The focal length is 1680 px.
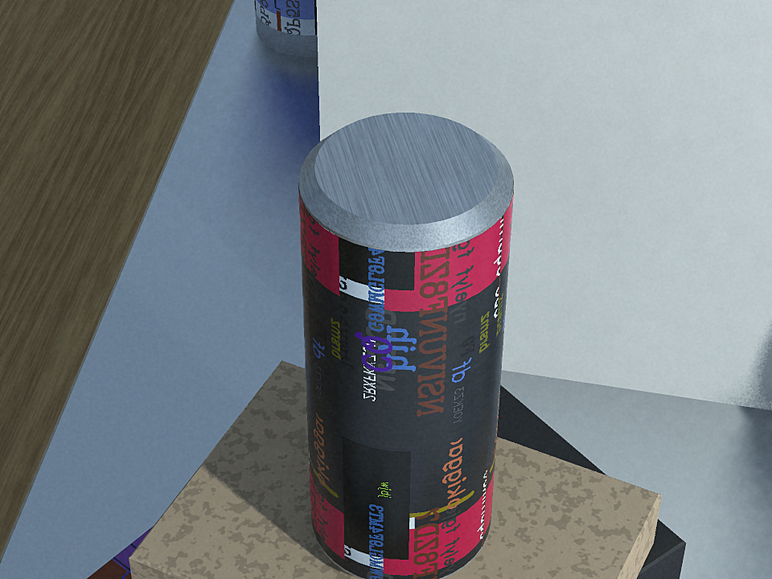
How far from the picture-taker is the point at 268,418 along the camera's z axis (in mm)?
533

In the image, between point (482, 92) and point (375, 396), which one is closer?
point (375, 396)

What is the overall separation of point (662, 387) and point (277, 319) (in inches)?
7.31

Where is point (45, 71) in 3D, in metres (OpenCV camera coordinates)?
(-0.493, -0.315, 2.436)

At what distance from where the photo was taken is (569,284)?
2.441ft

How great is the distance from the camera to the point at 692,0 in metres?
0.639

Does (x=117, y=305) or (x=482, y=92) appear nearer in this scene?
(x=482, y=92)

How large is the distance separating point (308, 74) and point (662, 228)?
317 mm

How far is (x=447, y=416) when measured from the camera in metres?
0.436

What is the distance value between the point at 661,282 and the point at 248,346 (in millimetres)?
199

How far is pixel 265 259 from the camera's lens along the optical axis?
846 mm

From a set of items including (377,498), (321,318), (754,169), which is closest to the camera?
(321,318)

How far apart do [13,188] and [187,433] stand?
1.544 metres

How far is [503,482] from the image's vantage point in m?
0.514

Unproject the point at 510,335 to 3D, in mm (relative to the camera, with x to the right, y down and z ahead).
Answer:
(57, 21, 772)

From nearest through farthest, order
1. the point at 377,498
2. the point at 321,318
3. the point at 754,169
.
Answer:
the point at 321,318 < the point at 377,498 < the point at 754,169

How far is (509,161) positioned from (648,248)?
0.237 feet

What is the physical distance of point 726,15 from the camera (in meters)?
0.640

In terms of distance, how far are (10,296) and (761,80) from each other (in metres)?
1.547

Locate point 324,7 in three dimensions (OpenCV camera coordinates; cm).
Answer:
(-2.5, -11.3, 67.5)

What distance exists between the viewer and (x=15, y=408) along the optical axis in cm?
193.1

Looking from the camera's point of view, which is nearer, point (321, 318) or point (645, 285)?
point (321, 318)

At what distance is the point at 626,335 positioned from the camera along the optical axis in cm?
75.7
